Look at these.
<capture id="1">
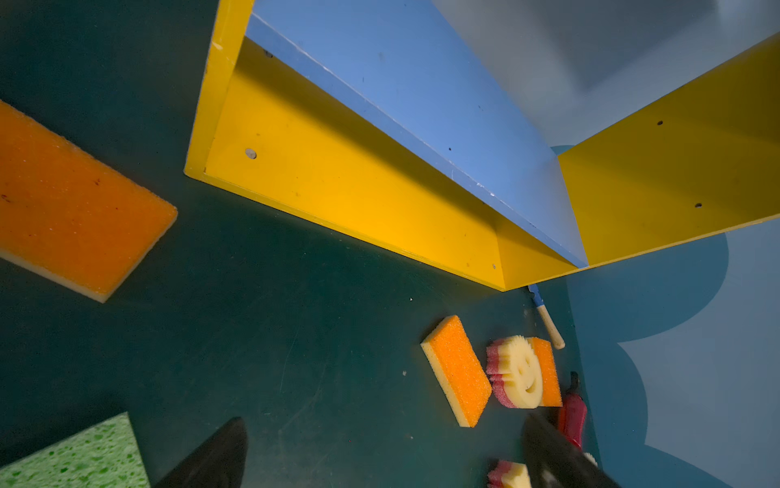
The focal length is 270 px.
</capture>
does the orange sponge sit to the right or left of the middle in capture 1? left
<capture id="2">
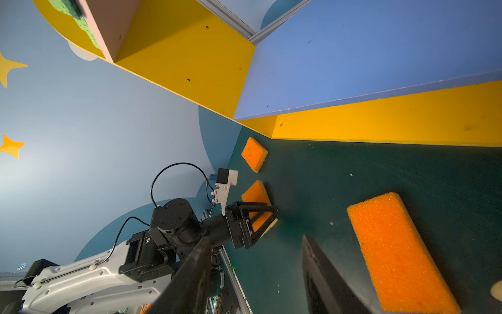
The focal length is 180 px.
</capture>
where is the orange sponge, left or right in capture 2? right
